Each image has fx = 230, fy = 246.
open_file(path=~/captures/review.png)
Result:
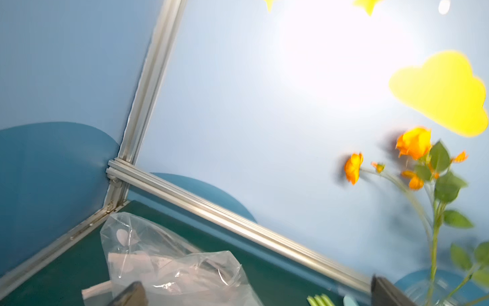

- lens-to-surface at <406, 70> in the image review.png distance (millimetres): 446
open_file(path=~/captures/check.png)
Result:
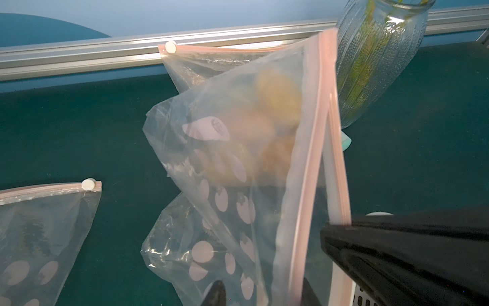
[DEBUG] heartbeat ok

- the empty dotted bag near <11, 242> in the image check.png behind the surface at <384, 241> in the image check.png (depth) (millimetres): 193
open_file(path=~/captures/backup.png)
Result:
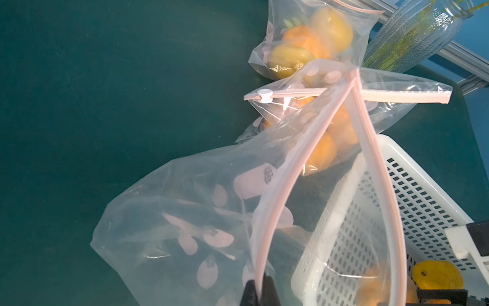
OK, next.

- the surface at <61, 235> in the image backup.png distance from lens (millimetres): 243
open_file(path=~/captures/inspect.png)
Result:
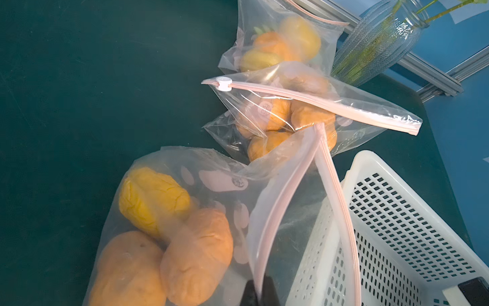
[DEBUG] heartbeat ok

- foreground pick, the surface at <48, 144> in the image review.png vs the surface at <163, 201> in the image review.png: surface at <48, 144> in the image review.png
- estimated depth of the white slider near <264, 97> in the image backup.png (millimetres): 280
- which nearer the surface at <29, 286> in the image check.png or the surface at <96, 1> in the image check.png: surface at <29, 286> in the image check.png
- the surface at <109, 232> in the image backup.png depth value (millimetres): 258
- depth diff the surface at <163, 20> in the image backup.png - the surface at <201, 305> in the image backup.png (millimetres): 82
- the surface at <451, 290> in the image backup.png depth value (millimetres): 282
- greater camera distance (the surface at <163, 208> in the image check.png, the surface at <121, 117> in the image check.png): surface at <121, 117> in the image check.png
